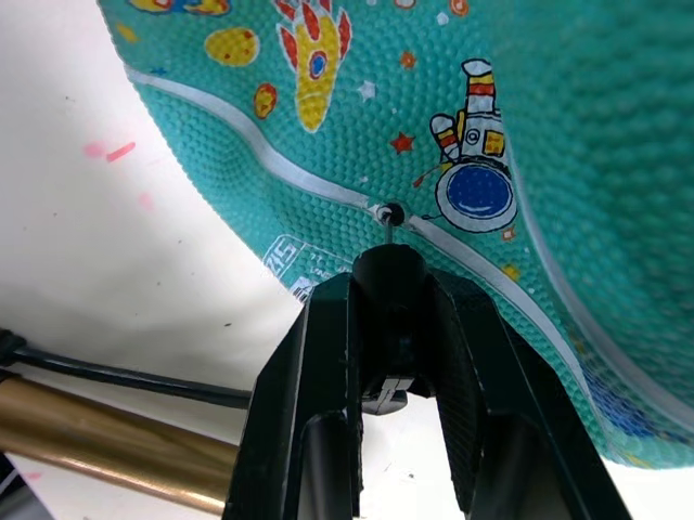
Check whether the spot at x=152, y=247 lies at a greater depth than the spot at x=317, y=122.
Yes.
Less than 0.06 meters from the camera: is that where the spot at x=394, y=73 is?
No.
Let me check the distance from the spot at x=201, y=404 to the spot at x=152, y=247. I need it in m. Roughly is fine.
Approximately 0.08 meters.
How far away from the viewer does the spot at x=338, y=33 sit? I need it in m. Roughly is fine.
About 0.10 meters.
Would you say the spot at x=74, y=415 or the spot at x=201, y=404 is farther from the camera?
The farther one is the spot at x=201, y=404.
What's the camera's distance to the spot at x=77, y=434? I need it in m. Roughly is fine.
About 0.18 meters from the camera.
